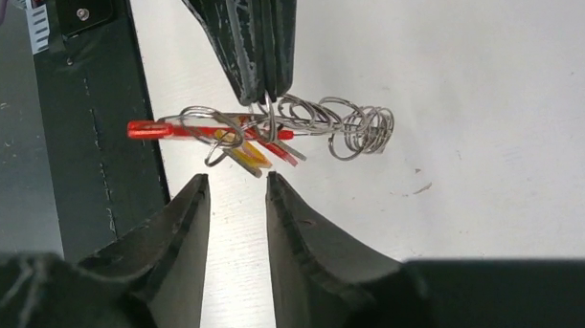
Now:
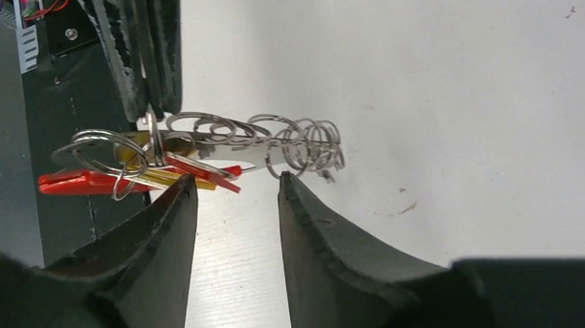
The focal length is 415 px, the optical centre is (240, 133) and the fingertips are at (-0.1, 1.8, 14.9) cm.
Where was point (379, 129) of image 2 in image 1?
[397, 110]
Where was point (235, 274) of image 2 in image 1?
[251, 253]
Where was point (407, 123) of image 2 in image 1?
[425, 104]
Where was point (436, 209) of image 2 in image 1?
[449, 190]
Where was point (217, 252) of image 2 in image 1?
[234, 232]
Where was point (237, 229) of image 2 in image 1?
[253, 208]
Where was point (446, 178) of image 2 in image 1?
[461, 159]
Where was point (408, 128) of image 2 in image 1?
[425, 109]
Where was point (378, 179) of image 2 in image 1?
[395, 159]
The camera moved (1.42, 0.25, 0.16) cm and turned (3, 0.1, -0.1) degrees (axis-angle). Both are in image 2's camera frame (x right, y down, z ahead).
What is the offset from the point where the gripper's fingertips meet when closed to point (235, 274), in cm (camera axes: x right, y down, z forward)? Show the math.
Same point in image 1: (251, 253)
Lens distortion: small
Corrected for the turn = (251, 253) rotated by (-3, -0.1, 0.1) degrees = (250, 277)
Disparity in x = 250 - 235 = 15 px
Pixels from centre = 250 - 240 = 10 px
Depth = (focal length × move right - pixels from centre × move ahead) / disparity = (415 × 1.42 - 10 × 0.16) / 15 = (589.3 - 1.6) / 15 = 587.7 / 15 = 39.2 cm
Right of the camera = (x - centre x) × depth / focal length = (235 - 240) × 39.2 / 415 = -0.5 cm
Down from the camera = (y - centre y) × depth / focal length = (274 - 133) × 39.2 / 415 = 13.3 cm
From the fingertips = (right, down, depth) - fingertips = (-0.5, 13.3, 39.2) - (-0.1, 1.8, 14.9) = (-0.4, 11.5, 24.3) cm
If I closed now, would that point be between the fingertips? no
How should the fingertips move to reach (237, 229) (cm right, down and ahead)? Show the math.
Same point in image 1: (253, 208)
Lens distortion: small
Corrected for the turn = (253, 208) rotated by (-3, -0.1, 0.1) degrees = (252, 231)
Disparity in x = 252 - 237 = 15 px
Pixels from centre = 252 - 240 = 12 px
Depth = (focal length × move right - pixels from centre × move ahead) / disparity = (415 × 1.42 - 12 × 0.16) / 15 = (589.3 - 1.92) / 15 = 587.38 / 15 = 39.2 cm
Right of the camera = (x - centre x) × depth / focal length = (237 - 240) × 39.2 / 415 = -0.3 cm
Down from the camera = (y - centre y) × depth / focal length = (229 - 133) × 39.2 / 415 = 9.1 cm
From the fingertips = (right, down, depth) - fingertips = (-0.3, 9.1, 39.2) - (-0.1, 1.8, 14.9) = (-0.2, 7.3, 24.3) cm
If I closed now, would that point be between the fingertips? no
